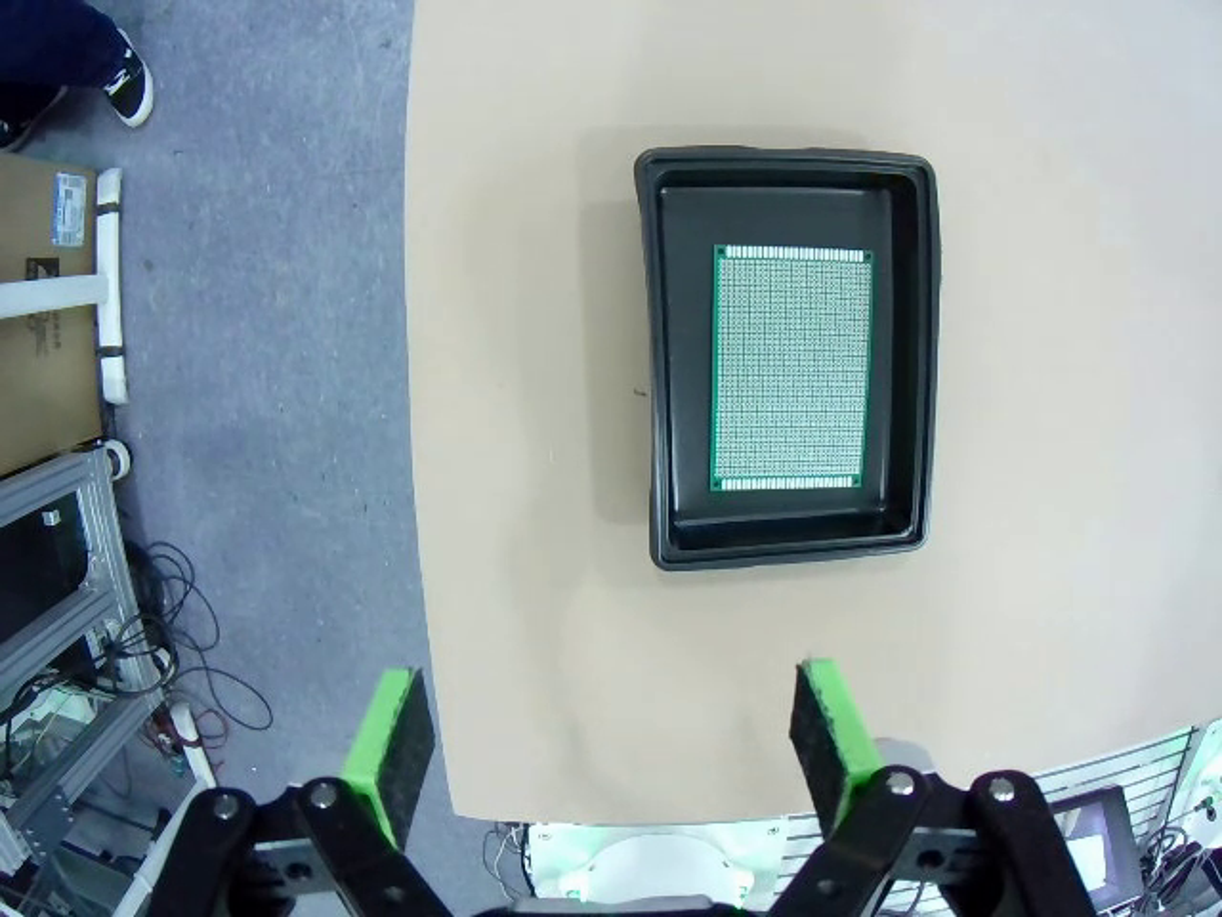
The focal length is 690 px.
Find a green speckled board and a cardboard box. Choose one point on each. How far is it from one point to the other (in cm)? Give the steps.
Green speckled board: at (793, 369), depth: about 32.4 cm
Cardboard box: at (48, 392), depth: about 101.8 cm
Difference in the image plane: about 119.1 cm
Depth difference = 101.8 - 32.4 = 69.4 cm
Distance = sqrt(difference in the image plane^2 + depth difference^2) = sqrt(119.1^2 + 69.4^2) = 137.8 cm
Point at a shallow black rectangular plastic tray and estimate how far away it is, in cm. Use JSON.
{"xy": [657, 381], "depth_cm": 29.2}
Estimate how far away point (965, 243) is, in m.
0.310
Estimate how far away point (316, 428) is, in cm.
123.3
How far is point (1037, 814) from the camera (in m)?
0.079
